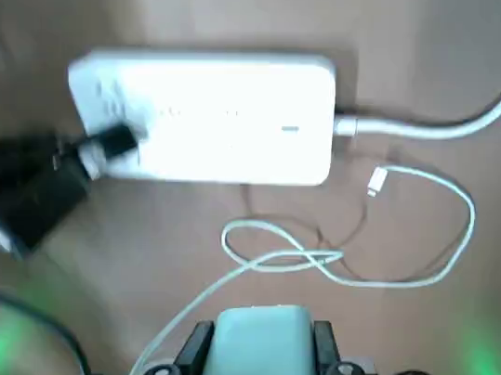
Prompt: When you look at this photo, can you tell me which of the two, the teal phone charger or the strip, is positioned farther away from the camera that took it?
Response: the strip

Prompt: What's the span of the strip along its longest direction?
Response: ~7.2 inches

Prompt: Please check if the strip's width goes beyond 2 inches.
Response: yes

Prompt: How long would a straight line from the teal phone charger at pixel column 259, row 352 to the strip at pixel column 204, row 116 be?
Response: ~6.9 inches

